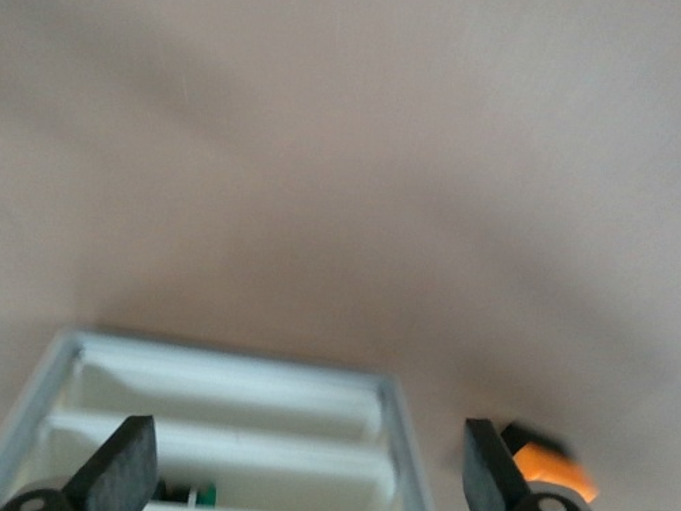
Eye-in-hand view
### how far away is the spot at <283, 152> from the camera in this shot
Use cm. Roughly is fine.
38 cm

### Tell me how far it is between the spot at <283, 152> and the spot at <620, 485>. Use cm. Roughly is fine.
52 cm

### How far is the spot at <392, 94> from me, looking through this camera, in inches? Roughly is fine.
14 in

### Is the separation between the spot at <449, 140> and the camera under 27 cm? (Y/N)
N

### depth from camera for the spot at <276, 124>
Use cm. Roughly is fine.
37 cm

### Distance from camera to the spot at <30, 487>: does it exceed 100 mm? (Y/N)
Y

